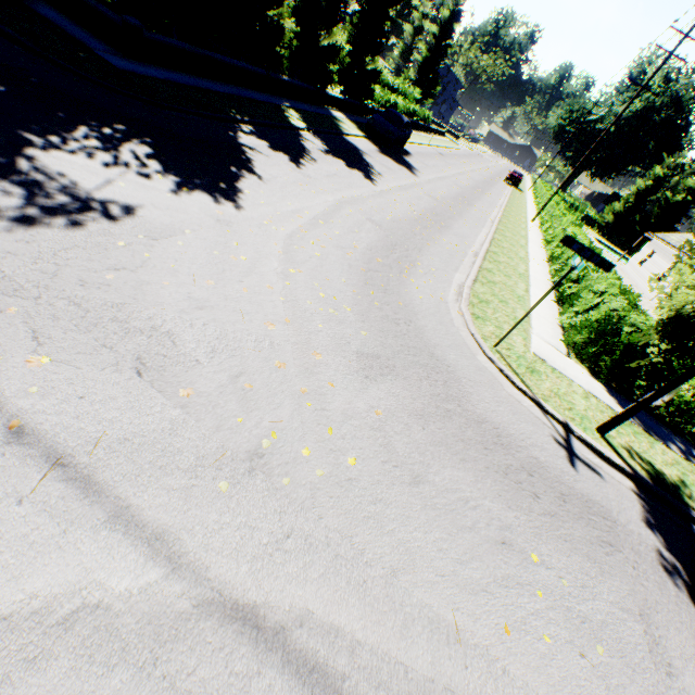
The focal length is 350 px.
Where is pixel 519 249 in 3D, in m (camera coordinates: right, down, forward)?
(8.18, -4.67, 16.52)

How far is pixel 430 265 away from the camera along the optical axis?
9719 mm

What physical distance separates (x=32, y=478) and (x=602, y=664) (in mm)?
5492

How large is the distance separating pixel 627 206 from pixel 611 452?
58905mm

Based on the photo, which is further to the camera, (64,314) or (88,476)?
(64,314)

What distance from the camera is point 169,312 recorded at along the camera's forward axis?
4.27m

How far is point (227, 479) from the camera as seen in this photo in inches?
125

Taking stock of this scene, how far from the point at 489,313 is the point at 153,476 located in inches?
319

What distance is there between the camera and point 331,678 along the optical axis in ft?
8.23

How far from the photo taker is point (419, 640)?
2.94m

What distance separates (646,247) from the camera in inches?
1211

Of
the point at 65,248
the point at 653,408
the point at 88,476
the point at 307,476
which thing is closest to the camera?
the point at 88,476

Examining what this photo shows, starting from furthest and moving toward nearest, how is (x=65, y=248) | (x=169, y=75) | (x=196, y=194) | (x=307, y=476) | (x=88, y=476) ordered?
(x=169, y=75), (x=196, y=194), (x=65, y=248), (x=307, y=476), (x=88, y=476)

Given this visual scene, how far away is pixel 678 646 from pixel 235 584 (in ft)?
17.4

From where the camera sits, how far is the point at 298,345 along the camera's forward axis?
4859 millimetres

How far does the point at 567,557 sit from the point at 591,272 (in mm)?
10232

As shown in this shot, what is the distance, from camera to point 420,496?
398 centimetres

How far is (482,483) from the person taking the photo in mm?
4566

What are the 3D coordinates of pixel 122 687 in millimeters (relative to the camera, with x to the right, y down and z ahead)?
(-1331, 2011, 2053)

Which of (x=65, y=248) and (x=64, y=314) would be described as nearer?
(x=64, y=314)

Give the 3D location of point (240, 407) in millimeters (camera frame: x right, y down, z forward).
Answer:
(-1156, 651, 3756)

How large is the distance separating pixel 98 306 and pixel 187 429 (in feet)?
6.01

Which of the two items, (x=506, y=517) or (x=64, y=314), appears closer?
(x=64, y=314)
